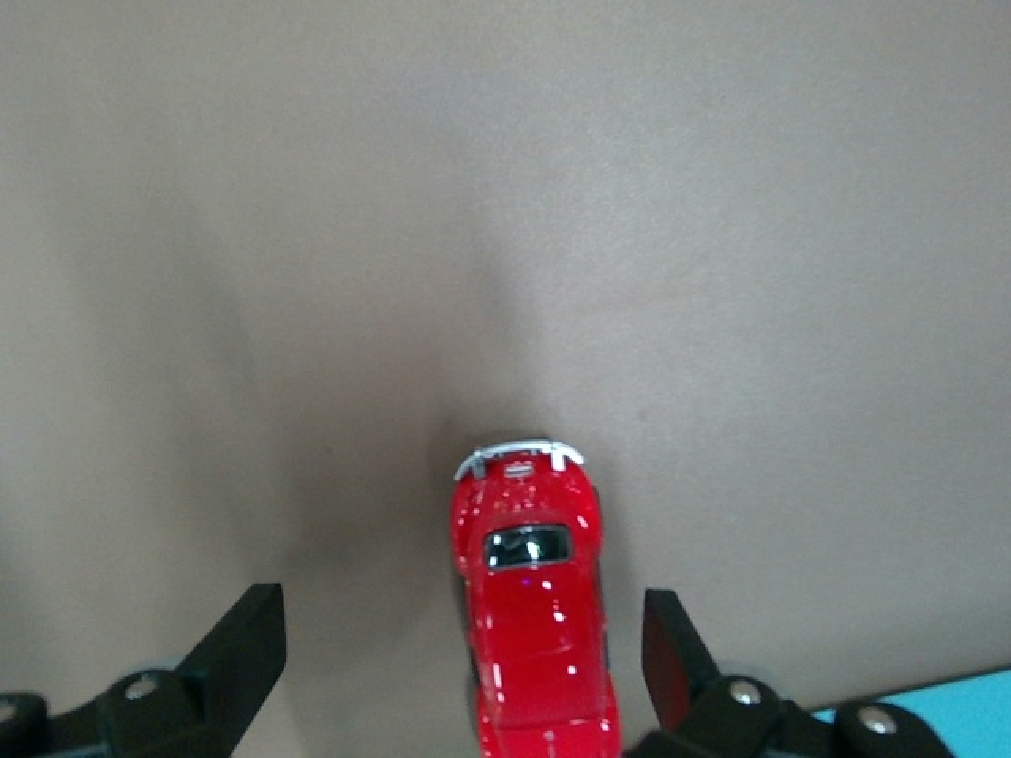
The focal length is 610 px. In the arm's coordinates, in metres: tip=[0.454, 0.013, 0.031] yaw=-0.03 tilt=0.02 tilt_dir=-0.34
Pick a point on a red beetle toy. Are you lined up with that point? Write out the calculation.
Red beetle toy: pixel (531, 634)
Going straight down, the gripper lands at: (469, 603)
Offset right in the image ≈ 0.016 m
Offset up in the image ≈ -0.001 m
Image right, in the arm's axes = (cos(yaw), sin(yaw)) = (cos(-0.03), sin(-0.03)) = (1.000, -0.030)
Image up, in the arm's axes = (-sin(yaw), cos(yaw)) = (0.030, 1.000)
Move = offset right × image right + offset up × image up = 0.016 × (1.000, -0.030) + (-0.001) × (0.030, 1.000) = (0.016, -0.001) m
Target = tip + move = (0.454, 0.013) + (0.016, -0.001) = (0.470, 0.012) m
Length of the move = √(0.016² + (-0.001)²) = 0.016 m
Lined up (within 0.02 m)? 0.016 < 0.02, so yes
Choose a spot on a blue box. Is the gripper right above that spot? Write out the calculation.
Blue box: pixel (948, 705)
Going straight down, the gripper lands at: (469, 603)
Offset right in the image ≈ 0.152 m
Offset up in the image ≈ -0.048 m
Image right, in the arm's axes = (cos(yaw), sin(yaw)) = (cos(-0.03), sin(-0.03)) = (1.000, -0.030)
Image up, in the arm's axes = (-sin(yaw), cos(yaw)) = (0.030, 1.000)
Move = offset right × image right + offset up × image up = 0.152 × (1.000, -0.030) + (-0.048) × (0.030, 1.000) = (0.151, -0.053) m
Target = tip + move = (0.454, 0.013) + (0.151, -0.053) = (0.605, -0.040) m
Length of the move = √(0.151² + (-0.053)²) = 0.160 m
Lined up (within 0.02 m)? 0.160 ≥ 0.02, so no
